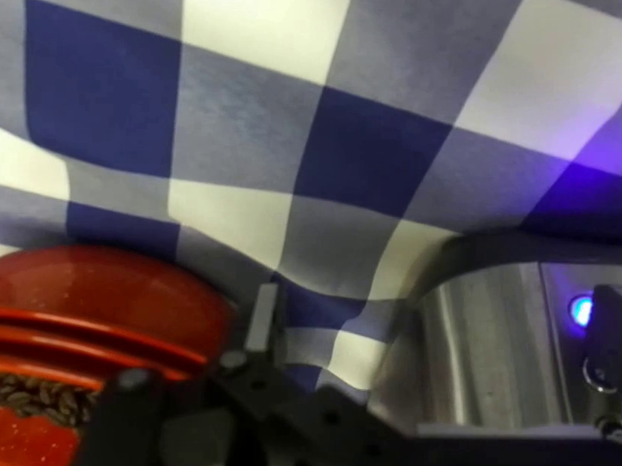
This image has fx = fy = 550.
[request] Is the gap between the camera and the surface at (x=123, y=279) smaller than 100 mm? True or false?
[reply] False
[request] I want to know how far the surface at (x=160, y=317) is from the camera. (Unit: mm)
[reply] Roughly 189 mm
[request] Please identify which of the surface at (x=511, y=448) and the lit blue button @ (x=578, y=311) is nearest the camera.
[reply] The surface at (x=511, y=448)
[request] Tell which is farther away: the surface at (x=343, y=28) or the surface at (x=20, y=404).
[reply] The surface at (x=20, y=404)
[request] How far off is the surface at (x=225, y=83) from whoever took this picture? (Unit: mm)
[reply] Roughly 162 mm
